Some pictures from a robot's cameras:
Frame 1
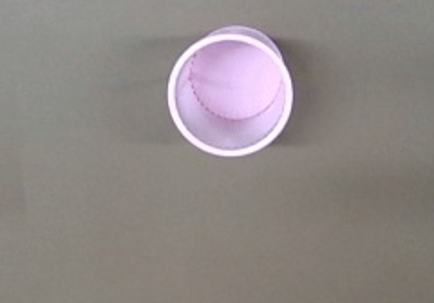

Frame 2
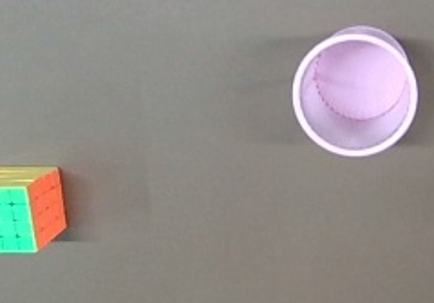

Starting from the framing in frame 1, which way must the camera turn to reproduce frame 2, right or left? left
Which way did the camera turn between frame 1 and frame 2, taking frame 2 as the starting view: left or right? right
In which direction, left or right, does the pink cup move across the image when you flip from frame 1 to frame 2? right
